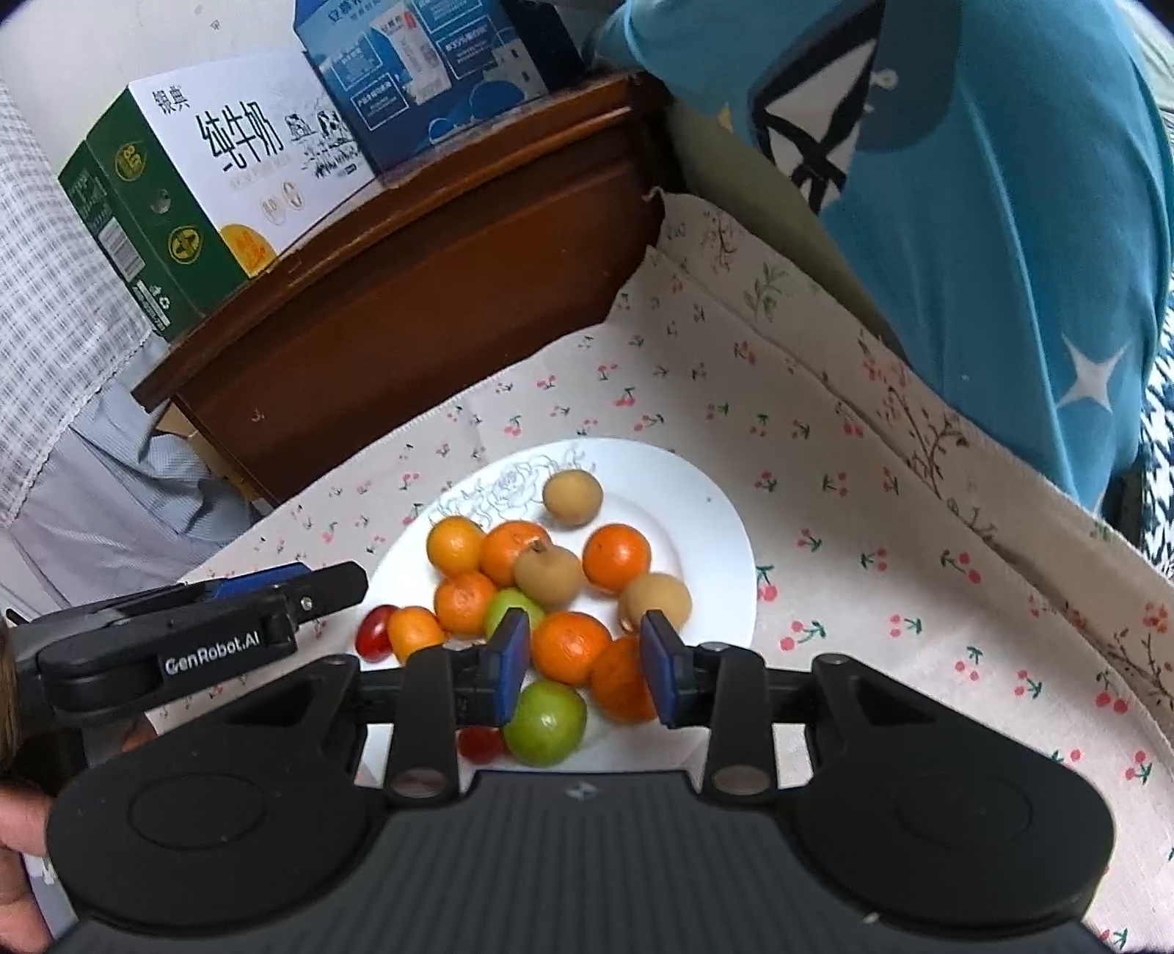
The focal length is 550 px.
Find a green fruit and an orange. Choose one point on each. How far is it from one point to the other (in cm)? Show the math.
Green fruit: pixel (545, 722), depth ≈ 18.4 cm
Orange: pixel (569, 645), depth ≈ 19.9 cm
Gap in the image plane ≈ 2.7 cm
Depth gap = 19.9 - 18.4 = 1.5 cm
Total distance = √(gap in the image plane² + depth gap²) = √(2.7² + 1.5²) = 3.1 cm
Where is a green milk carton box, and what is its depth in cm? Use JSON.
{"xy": [183, 197], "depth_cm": 26.9}
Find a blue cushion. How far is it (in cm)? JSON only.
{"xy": [990, 207], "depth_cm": 8.5}
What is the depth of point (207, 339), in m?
0.345
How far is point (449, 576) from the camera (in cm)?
25.4
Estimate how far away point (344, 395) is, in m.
0.424
